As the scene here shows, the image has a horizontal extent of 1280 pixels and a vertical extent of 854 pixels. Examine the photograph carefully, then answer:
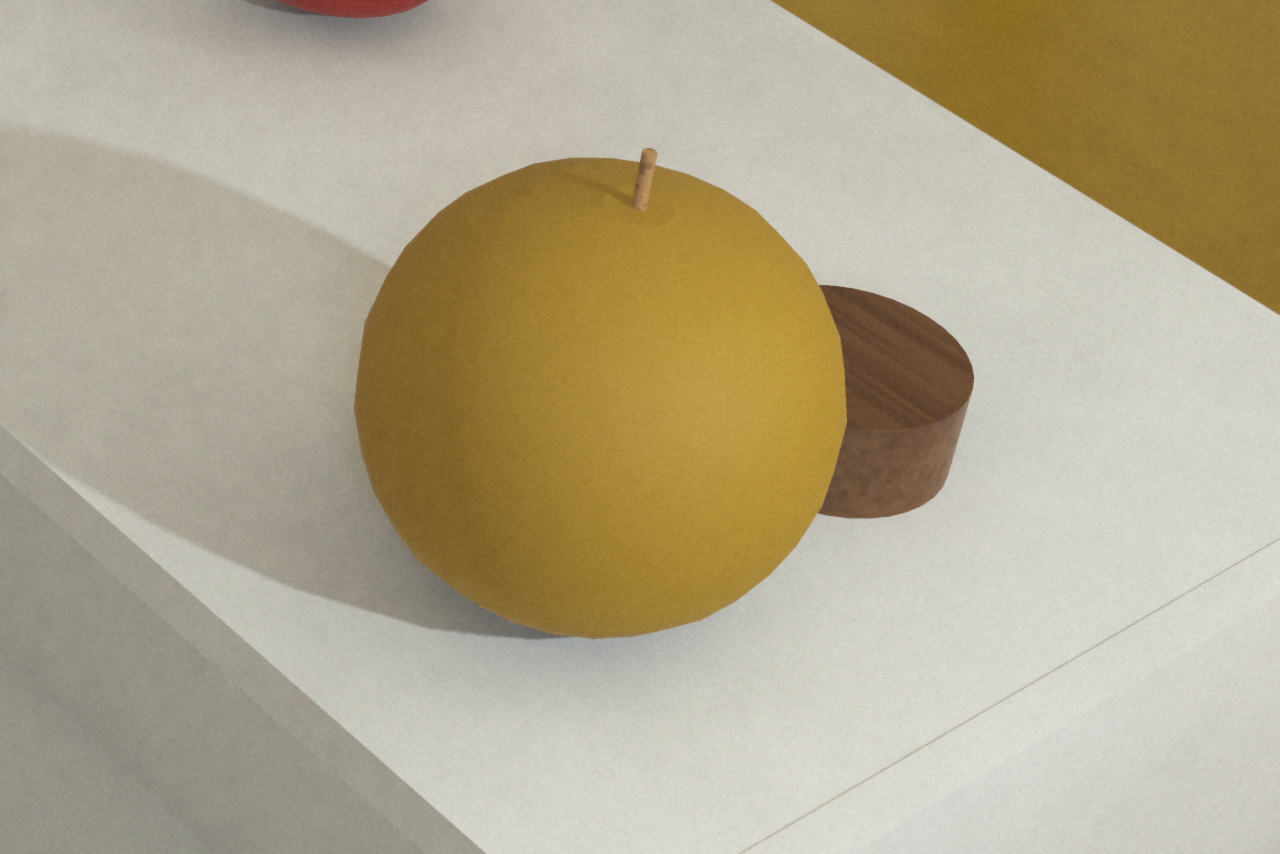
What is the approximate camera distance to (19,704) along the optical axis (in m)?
0.708

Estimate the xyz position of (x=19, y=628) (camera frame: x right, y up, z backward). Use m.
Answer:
(-0.146, -0.048, -0.711)

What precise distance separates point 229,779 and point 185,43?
0.529 ft

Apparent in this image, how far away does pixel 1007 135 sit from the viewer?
2716mm

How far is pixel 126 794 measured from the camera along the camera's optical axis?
690 mm

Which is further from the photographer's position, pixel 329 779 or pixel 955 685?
pixel 329 779

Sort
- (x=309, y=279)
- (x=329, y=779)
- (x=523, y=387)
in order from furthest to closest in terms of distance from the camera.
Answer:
(x=329, y=779), (x=309, y=279), (x=523, y=387)

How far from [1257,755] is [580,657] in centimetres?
16.0

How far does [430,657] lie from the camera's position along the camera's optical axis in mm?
503

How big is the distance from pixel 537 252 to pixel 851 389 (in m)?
0.097

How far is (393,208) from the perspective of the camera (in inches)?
24.17

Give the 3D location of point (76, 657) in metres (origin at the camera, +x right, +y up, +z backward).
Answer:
(-0.130, -0.053, -0.696)

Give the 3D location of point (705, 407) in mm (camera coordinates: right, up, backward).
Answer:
(10, 3, -468)

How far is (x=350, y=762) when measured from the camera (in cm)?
48.7

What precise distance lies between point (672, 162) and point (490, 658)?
175mm

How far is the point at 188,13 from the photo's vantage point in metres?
0.665

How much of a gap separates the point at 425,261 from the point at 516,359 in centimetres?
2.9

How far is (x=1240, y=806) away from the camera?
605 millimetres

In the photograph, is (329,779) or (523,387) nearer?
(523,387)

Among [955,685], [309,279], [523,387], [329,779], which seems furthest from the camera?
[329,779]

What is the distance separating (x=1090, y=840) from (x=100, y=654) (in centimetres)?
24.6

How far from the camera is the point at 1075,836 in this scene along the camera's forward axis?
21.57 inches
